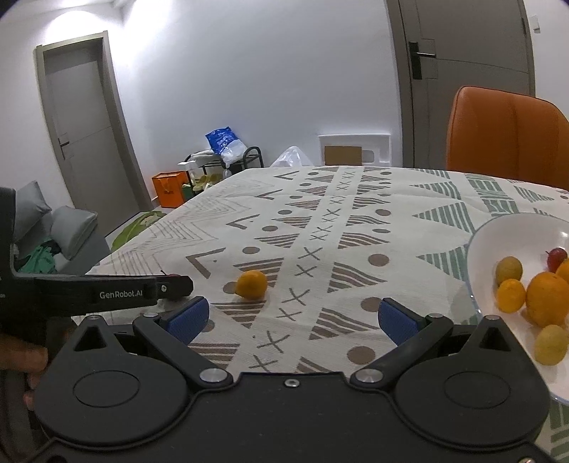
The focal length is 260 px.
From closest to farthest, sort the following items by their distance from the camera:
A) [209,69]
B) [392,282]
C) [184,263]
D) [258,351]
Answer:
[258,351]
[392,282]
[184,263]
[209,69]

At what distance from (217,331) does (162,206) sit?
2652 mm

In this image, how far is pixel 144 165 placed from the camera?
239.5 cm

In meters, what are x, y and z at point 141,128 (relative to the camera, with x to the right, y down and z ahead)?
(-1.532, -1.085, 2.234)

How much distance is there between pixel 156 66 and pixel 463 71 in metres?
2.373

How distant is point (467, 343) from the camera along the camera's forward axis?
6.2cm

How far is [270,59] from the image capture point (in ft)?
4.831

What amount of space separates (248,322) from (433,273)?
15.8 cm

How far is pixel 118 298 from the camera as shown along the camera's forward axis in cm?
13.1

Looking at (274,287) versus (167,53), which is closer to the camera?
(274,287)

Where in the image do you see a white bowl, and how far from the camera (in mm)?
(498,228), 184 mm

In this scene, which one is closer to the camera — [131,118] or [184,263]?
[184,263]

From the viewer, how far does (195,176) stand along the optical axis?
2008 mm

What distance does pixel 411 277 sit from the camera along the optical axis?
0.668ft

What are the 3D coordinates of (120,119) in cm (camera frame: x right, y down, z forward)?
(-166.3, -112.5, 200.7)

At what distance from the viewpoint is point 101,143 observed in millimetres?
1998

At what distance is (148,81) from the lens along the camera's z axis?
191.1cm

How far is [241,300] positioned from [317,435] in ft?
0.623
